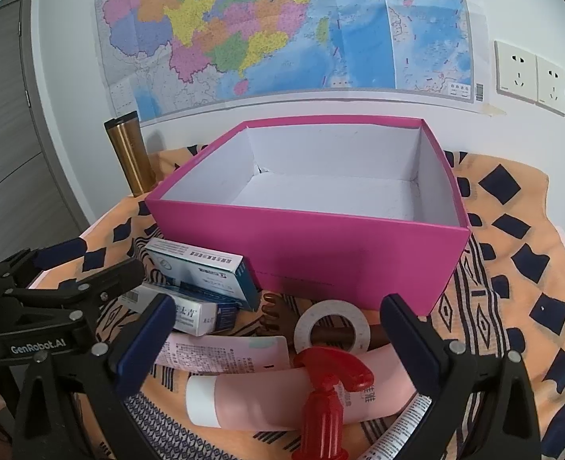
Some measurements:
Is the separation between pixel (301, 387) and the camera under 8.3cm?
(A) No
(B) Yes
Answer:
(A) No
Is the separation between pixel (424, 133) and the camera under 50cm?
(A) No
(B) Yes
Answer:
(B) Yes
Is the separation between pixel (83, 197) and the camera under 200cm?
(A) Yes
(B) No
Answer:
(A) Yes
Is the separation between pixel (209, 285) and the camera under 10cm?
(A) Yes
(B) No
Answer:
(B) No
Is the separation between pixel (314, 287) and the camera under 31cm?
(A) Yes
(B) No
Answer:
(A) Yes
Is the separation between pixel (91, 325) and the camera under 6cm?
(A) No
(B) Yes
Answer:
(A) No
